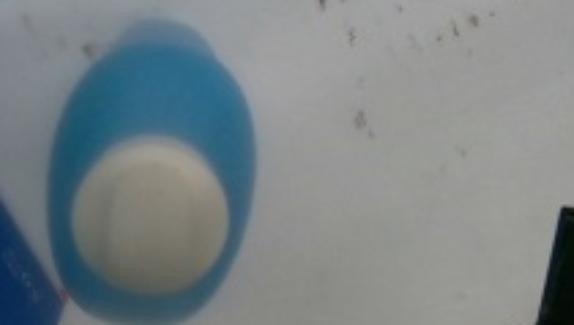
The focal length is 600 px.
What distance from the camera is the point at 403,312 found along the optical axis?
0.357 m

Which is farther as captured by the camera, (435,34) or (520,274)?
(520,274)

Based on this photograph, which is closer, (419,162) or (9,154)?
(9,154)

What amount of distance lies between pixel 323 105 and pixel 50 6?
146 millimetres

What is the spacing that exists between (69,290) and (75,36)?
5.46 inches

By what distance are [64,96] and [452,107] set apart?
202 mm

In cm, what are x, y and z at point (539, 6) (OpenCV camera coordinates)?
(12.6, -7.9, 32.8)

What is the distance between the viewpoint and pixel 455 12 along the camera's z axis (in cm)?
31.9

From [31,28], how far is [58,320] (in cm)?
15.0

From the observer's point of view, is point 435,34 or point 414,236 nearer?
point 435,34

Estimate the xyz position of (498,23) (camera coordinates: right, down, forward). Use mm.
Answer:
(105, -71, 326)

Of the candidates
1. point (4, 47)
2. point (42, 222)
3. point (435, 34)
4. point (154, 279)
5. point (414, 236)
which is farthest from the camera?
point (414, 236)

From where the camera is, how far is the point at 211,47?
0.297 meters

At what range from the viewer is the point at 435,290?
35.8cm

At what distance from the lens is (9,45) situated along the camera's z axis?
0.903ft

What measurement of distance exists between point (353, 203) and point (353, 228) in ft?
0.047

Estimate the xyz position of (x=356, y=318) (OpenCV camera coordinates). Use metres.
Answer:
(0.039, 0.090, 0.352)

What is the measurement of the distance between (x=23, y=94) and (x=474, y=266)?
10.48 inches

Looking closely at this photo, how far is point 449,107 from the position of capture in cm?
33.2

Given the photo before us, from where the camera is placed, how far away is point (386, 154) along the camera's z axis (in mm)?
331

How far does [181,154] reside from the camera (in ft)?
0.390

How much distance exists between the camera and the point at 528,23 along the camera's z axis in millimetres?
329

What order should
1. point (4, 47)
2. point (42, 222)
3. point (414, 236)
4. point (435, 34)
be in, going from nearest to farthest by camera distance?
1. point (4, 47)
2. point (42, 222)
3. point (435, 34)
4. point (414, 236)
